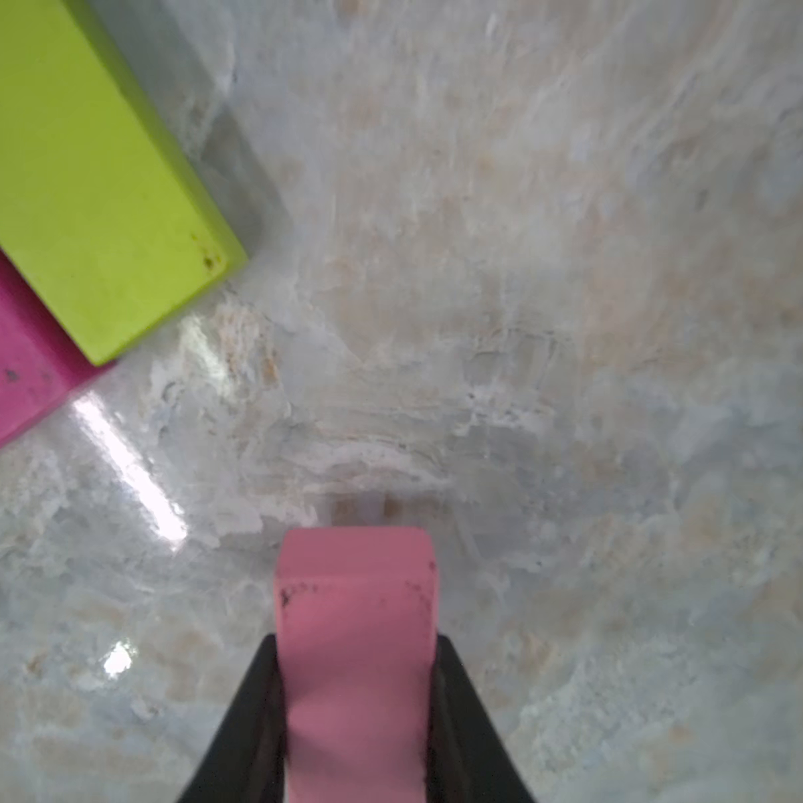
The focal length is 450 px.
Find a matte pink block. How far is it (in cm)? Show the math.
Location: (356, 581)
Edges: (280, 665), (431, 665)
Size in the image = 431 - 280 = 151 px
Physical size: about 2.8 cm
Distance from the camera = focal length * physical size / size in the image = 450 * 2.8 / 151 = 8.3 cm
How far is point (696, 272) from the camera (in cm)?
9.0
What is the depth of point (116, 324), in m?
0.074
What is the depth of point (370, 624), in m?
0.082
